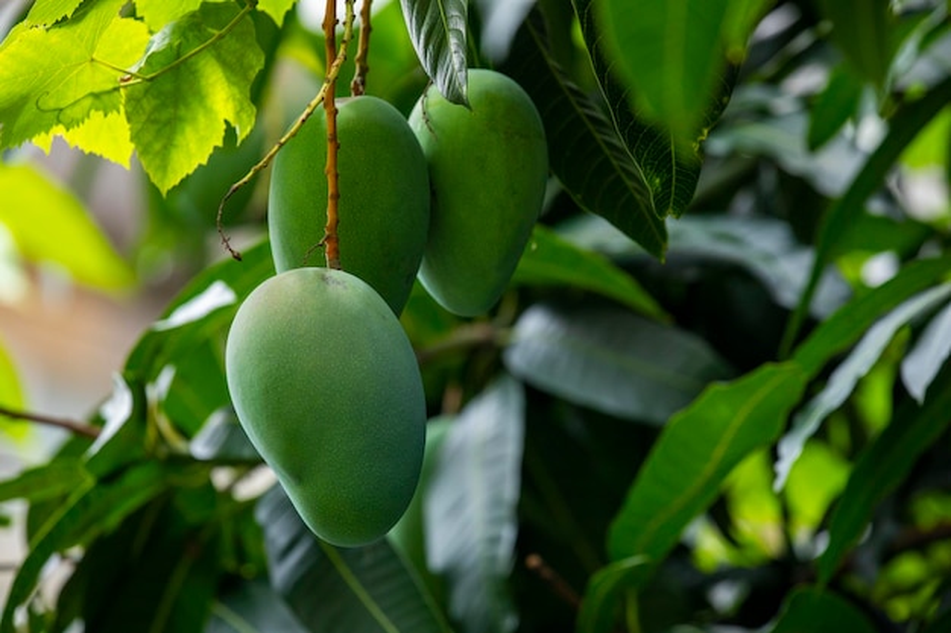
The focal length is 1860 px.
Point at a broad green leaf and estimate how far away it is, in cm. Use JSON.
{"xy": [585, 144], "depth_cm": 93.2}
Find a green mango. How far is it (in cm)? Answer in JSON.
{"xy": [328, 398], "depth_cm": 73.4}
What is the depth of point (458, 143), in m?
0.834
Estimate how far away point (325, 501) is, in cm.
74.1
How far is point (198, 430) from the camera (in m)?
1.390
